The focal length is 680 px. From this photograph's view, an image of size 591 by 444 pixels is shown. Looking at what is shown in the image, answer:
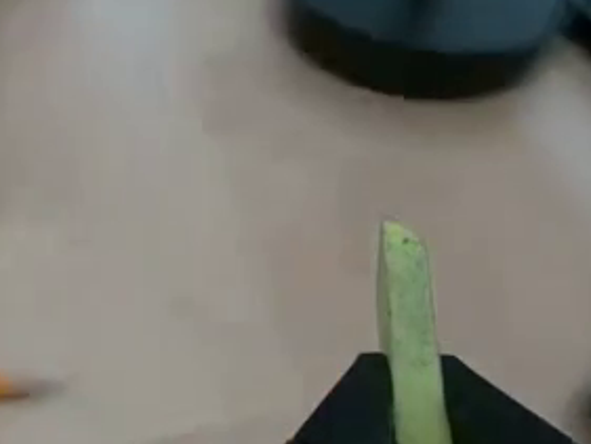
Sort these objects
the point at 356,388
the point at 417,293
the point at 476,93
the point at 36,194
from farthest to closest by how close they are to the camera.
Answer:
the point at 476,93
the point at 36,194
the point at 417,293
the point at 356,388

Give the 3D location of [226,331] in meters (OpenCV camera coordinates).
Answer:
(-0.022, 0.036, 0.220)

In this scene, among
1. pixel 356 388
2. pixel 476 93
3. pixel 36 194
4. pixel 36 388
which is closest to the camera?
pixel 356 388

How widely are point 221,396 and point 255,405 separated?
0.010 m

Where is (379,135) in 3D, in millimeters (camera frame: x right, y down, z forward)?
(36, -36, 292)

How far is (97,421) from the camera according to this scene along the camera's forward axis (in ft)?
0.643

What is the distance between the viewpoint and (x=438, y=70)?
0.305 meters

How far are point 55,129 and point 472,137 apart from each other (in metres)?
0.173

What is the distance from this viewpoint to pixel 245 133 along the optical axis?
28.7 centimetres

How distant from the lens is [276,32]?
340mm

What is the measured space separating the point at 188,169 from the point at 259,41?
0.095 m

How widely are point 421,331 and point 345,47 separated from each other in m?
0.225

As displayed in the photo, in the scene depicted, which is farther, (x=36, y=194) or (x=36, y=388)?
(x=36, y=194)

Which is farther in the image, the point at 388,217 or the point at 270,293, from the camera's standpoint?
the point at 388,217

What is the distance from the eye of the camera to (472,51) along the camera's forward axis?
0.300 metres

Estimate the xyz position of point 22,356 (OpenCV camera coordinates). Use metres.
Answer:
(-0.083, 0.041, 0.210)

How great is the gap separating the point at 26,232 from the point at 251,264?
0.079m

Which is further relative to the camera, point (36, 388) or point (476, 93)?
point (476, 93)

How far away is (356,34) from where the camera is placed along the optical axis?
303 mm

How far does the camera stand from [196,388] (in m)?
0.205

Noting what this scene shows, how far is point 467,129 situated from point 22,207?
0.184m

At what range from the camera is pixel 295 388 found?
0.207 meters

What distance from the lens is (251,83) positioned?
311 millimetres
